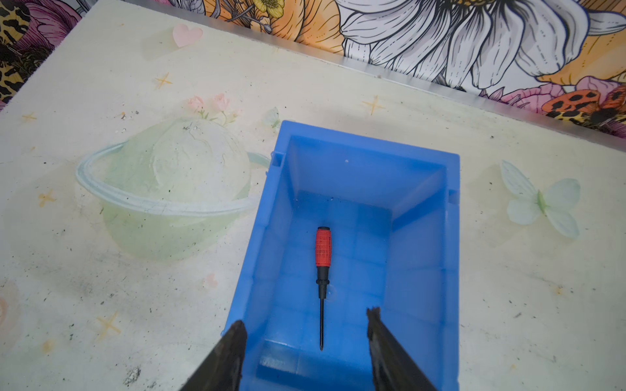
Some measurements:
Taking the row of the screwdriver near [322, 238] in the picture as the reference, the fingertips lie below it.
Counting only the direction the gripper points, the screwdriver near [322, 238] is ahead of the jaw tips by 15.0 cm.
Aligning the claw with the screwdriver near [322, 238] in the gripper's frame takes 2.1 cm to the right and 6.0 cm down.
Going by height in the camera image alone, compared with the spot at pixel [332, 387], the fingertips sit higher.
